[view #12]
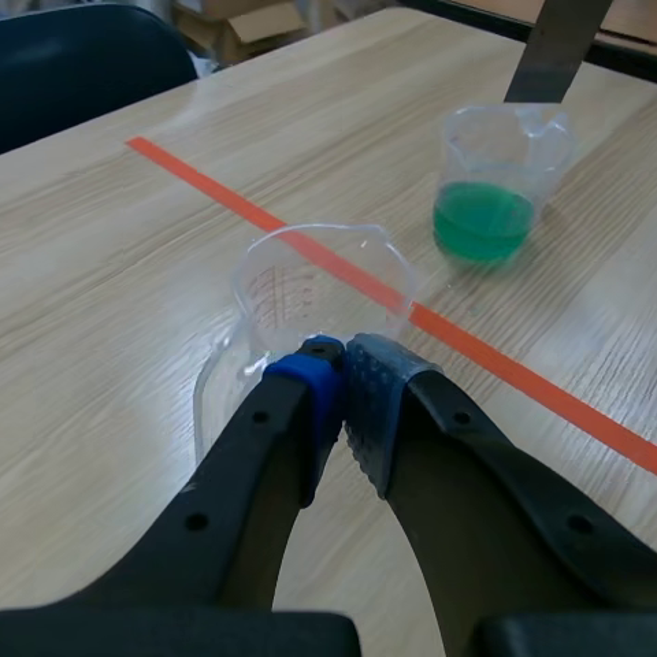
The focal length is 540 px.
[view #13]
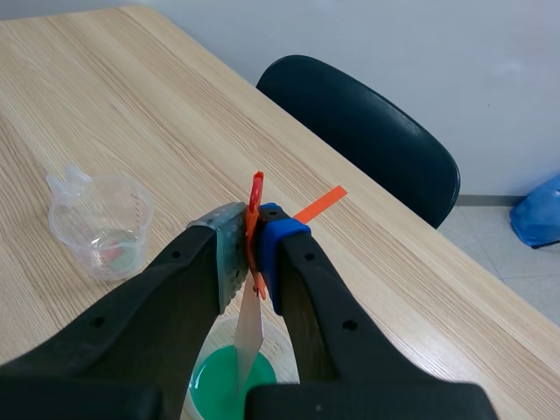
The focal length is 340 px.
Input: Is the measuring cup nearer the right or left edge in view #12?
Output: right
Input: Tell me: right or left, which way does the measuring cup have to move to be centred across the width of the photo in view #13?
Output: right
